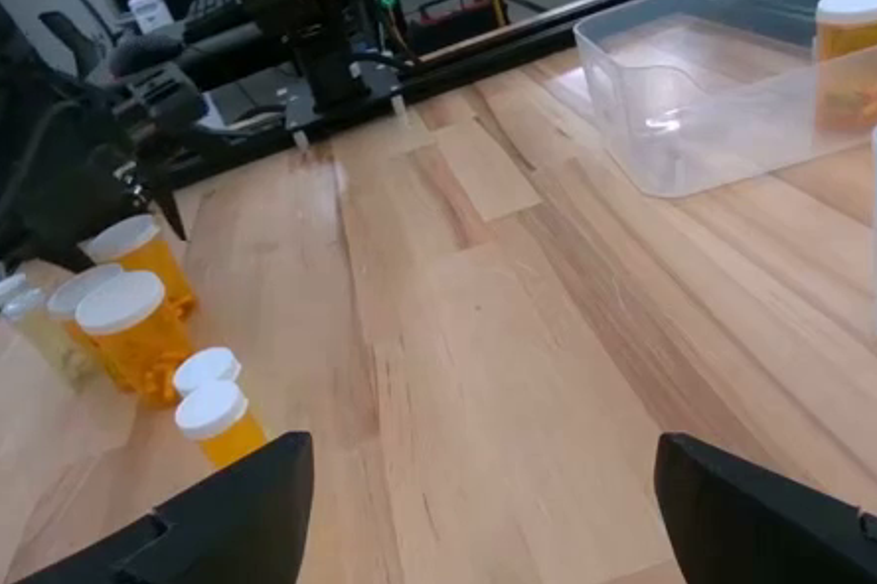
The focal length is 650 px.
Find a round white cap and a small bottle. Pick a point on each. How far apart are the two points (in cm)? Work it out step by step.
Round white cap: at (74, 291), depth ≈ 35.8 cm
Small bottle: at (220, 425), depth ≈ 24.0 cm
Gap across the image ≈ 13.6 cm
Depth gap = 35.8 - 24.0 = 11.8 cm
Total distance = sqrt(gap across the image^2 + depth gap^2) = sqrt(13.6^2 + 11.8^2) = 18.0 cm
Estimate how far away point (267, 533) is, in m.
0.083
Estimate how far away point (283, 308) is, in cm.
41.2
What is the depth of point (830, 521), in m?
0.073
